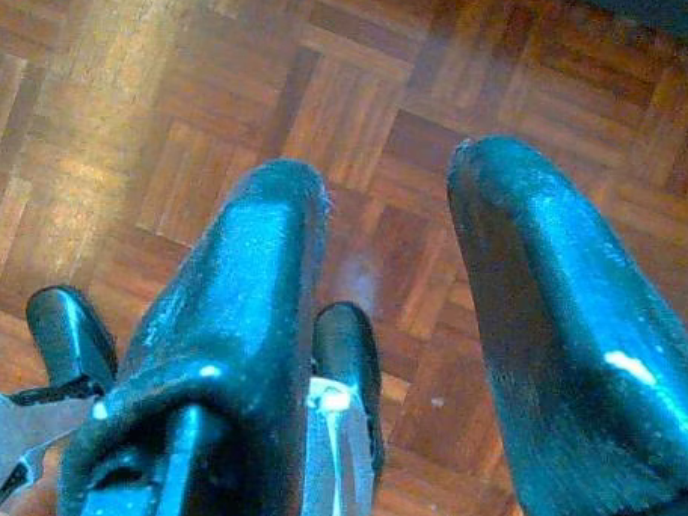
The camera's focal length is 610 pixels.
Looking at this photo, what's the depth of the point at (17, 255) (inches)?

~28.0 inches

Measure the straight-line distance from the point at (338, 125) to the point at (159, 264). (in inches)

~10.0 inches

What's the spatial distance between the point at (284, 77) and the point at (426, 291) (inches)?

~11.2 inches

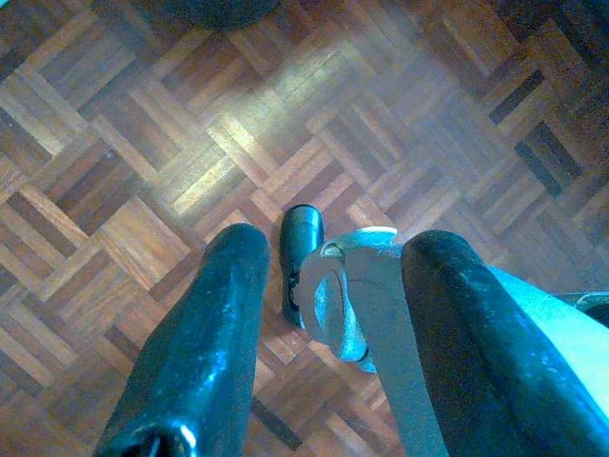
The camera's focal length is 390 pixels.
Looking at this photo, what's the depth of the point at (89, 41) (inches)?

~23.7 inches

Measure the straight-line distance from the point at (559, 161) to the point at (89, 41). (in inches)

~32.5 inches

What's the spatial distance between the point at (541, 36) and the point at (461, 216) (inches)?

~13.7 inches

